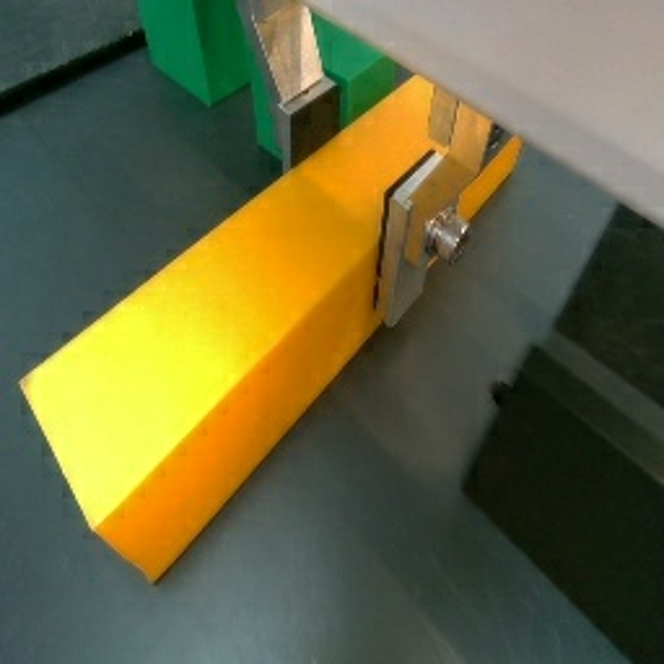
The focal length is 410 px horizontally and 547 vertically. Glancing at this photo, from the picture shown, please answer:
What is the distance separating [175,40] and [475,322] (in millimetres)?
198

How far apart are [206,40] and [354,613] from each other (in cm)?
21.1

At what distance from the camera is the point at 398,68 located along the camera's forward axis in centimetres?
24.9

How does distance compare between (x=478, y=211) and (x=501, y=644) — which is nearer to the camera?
(x=501, y=644)

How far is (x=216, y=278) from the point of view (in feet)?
0.36

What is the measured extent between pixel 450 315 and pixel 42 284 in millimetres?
163

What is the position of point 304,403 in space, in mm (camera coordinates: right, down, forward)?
(-6, 16, 129)

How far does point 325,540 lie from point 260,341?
4.8cm

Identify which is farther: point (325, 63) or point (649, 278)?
point (325, 63)

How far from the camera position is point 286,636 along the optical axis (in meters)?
0.10

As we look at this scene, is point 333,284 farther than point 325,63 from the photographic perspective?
No

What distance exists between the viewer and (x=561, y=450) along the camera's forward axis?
0.09 meters

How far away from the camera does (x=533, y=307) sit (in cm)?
15.7

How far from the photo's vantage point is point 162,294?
105 millimetres

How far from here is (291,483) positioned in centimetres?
12.4

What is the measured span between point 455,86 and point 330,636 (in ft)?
0.32

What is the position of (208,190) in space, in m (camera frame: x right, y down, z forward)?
(-0.055, -0.051, 0.192)

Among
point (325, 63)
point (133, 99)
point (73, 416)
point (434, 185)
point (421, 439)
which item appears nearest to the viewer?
point (73, 416)

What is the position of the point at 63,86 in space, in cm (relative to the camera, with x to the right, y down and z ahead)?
(-15.7, -11.2, 24.2)

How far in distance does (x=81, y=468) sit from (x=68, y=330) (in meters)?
0.09

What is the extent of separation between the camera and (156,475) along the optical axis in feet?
0.28

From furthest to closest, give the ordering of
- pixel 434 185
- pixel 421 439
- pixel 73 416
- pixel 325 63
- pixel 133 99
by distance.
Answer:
pixel 133 99 → pixel 325 63 → pixel 421 439 → pixel 434 185 → pixel 73 416

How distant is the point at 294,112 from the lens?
129mm
